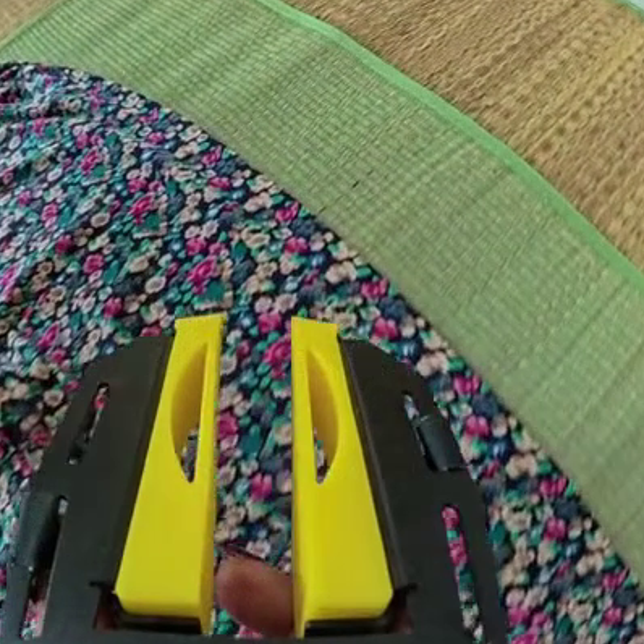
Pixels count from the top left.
Q1. What's the depth to the point at column 60, row 96? Answer in a sentence.
A1. In this image, the depth of the point at column 60, row 96 is roughly 284 millimeters.

Q2. What distance separates the point at column 123, row 203 from the camera? Answer in a sentence.
A2. The point at column 123, row 203 appears at a camera distance of 248 millimeters.

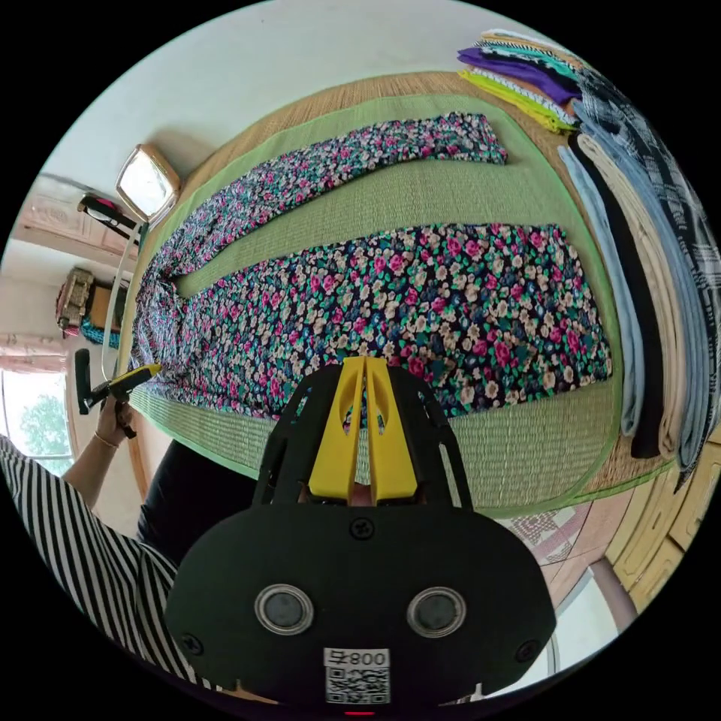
Q3. What's the depth to the point at column 425, row 306? Answer in a sentence.
A3. In this image, the depth of the point at column 425, row 306 is roughly 140 millimeters.

Q4. What distance separates the point at column 399, row 323 from the camera? Answer in a sentence.
A4. The point at column 399, row 323 appears at a camera distance of 146 millimeters.

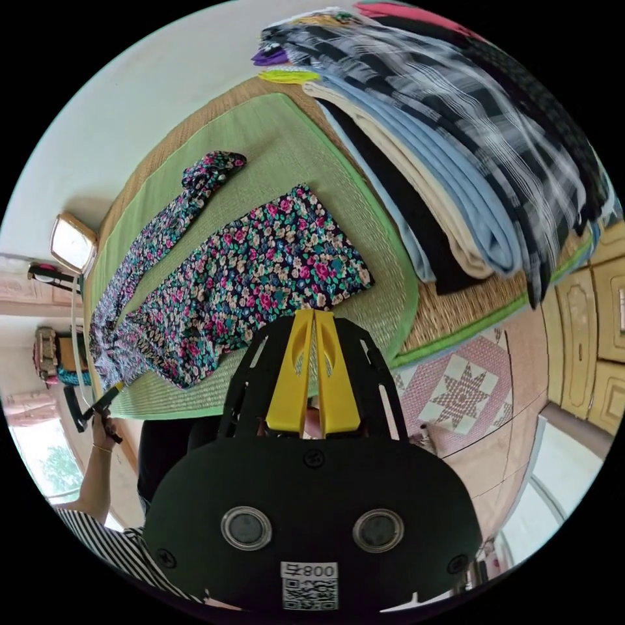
Q5. What's the depth to the point at column 275, row 394? Answer in a sentence.
A5. In this image, the depth of the point at column 275, row 394 is roughly 68 millimeters.

Q6. What distance separates the point at column 271, row 316 from the camera? Answer in a sentence.
A6. The point at column 271, row 316 appears at a camera distance of 195 millimeters.

